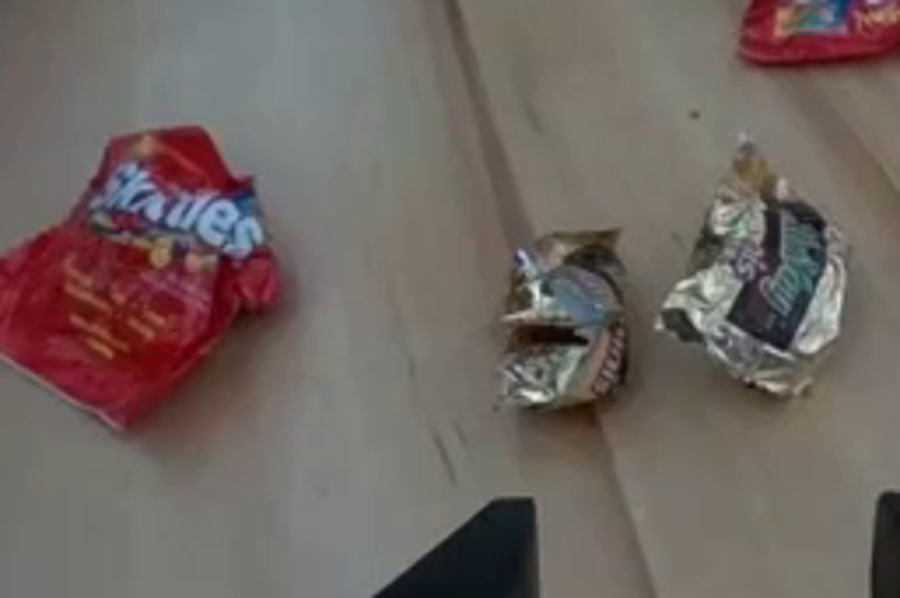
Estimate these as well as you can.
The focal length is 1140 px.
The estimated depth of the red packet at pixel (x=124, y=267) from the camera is 25.4 cm.
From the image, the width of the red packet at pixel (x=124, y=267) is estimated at 6.5 cm.
